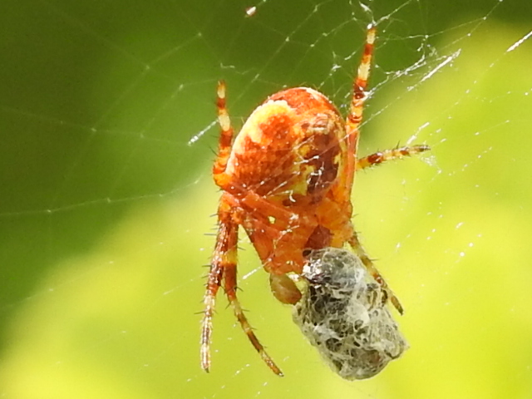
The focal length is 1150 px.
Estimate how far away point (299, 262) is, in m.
0.057
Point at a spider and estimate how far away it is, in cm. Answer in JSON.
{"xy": [288, 191], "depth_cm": 5.7}
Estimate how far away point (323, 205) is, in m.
0.057
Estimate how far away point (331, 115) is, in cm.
5.7
